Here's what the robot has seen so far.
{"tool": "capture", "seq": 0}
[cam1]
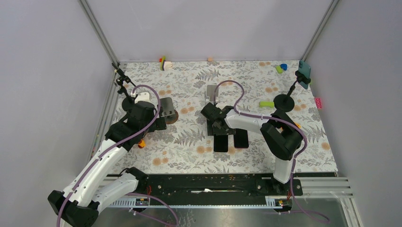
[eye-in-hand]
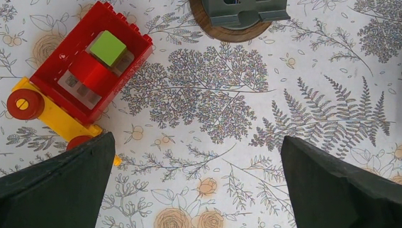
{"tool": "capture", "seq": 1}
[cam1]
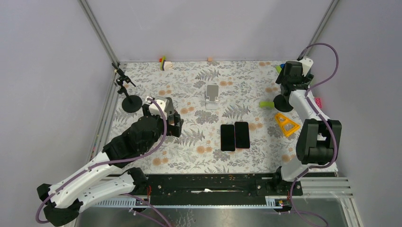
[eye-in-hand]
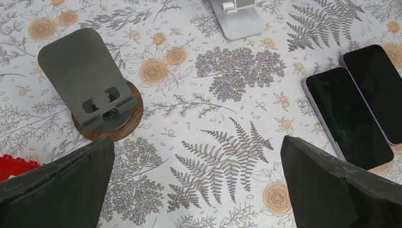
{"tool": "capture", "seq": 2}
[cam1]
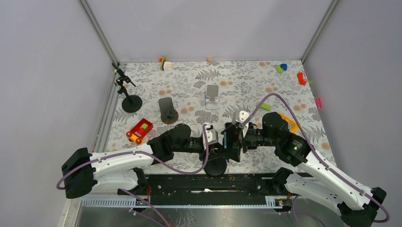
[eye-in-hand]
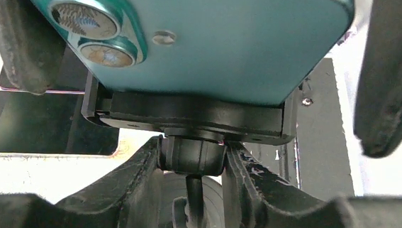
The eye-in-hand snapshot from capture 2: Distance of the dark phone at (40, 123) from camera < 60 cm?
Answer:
Yes
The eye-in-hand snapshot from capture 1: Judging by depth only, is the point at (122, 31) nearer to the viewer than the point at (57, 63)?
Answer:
No
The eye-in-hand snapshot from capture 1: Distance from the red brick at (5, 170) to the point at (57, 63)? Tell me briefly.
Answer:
~14 cm
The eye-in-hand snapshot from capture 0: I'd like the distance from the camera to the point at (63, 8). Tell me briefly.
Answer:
Its depth is about 31 cm.
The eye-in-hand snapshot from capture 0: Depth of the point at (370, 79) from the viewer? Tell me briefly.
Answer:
Around 33 cm.
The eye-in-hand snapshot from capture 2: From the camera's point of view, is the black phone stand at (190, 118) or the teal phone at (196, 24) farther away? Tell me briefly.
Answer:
The more distant is the black phone stand.
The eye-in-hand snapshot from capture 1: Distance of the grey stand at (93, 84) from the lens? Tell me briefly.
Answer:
Depth: 33 cm.
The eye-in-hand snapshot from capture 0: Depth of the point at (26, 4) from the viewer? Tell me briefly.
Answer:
31 cm.
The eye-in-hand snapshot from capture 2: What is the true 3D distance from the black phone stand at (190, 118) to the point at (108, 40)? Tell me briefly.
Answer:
My estimate is 4 cm.
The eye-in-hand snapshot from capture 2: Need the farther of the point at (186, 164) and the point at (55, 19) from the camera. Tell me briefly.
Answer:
the point at (186, 164)
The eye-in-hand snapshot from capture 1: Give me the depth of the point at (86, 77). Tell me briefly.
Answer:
33 cm or so.
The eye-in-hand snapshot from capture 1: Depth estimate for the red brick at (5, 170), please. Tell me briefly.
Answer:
About 35 cm from the camera.
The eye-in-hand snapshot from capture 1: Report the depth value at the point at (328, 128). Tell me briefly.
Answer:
41 cm, roughly.
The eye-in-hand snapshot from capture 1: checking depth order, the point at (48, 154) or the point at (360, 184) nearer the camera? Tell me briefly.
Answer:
The point at (360, 184).
